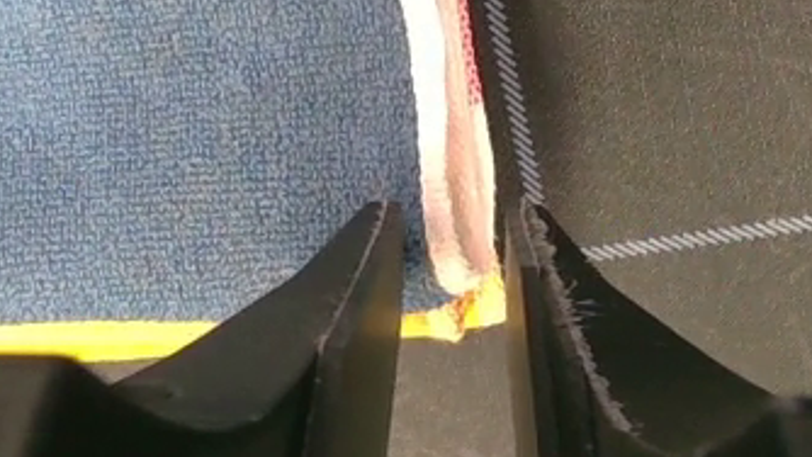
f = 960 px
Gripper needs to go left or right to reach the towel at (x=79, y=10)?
Left for the towel at (x=79, y=10).

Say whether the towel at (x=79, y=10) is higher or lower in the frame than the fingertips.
The towel at (x=79, y=10) is higher in the frame.

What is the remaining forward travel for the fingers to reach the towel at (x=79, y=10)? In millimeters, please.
32 millimeters or so.

